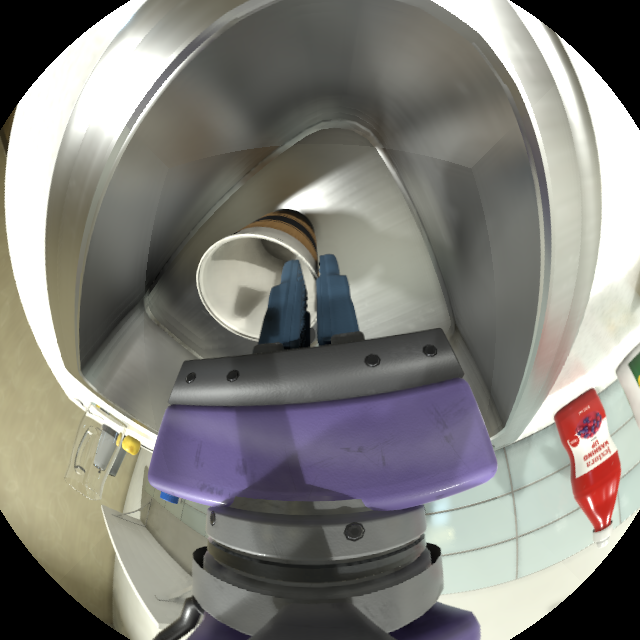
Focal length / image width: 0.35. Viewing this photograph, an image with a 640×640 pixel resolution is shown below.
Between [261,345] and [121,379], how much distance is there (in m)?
0.350

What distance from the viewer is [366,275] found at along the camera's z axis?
10.04 inches

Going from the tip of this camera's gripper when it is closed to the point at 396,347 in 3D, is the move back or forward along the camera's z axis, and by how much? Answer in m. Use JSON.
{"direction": "back", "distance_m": 0.087}

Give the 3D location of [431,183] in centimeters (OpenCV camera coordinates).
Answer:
(7.4, -9.0, 11.6)

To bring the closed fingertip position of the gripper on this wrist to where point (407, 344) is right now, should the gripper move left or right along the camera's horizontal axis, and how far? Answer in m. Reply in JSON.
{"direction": "right", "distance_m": 0.031}

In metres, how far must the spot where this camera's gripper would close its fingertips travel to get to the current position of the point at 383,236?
0.116

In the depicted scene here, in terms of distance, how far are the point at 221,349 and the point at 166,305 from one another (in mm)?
126

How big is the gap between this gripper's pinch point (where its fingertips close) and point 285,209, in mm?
98

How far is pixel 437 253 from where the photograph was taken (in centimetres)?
21.1

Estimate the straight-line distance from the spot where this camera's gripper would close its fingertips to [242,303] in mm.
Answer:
74

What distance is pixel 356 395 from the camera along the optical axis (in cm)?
5.5

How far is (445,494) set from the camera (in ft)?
0.105

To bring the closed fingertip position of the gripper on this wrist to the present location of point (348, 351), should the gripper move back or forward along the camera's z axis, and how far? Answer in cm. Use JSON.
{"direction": "back", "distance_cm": 8.4}

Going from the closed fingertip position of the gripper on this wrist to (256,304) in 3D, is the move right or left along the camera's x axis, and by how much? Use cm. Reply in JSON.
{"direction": "left", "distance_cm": 5.2}

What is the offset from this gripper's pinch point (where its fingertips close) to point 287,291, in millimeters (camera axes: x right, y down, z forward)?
(-12, 16, -37)

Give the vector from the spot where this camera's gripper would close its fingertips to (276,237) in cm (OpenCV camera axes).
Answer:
(-2.1, -1.8, -2.5)

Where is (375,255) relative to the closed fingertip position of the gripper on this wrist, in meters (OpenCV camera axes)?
(0.066, -0.041, 0.086)

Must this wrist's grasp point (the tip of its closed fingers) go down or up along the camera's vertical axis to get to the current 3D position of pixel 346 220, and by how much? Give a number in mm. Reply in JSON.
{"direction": "up", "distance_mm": 71}

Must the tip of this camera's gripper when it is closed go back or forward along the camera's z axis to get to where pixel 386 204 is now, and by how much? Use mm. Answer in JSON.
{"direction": "forward", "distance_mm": 45}

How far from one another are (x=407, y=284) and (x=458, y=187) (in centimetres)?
17.8
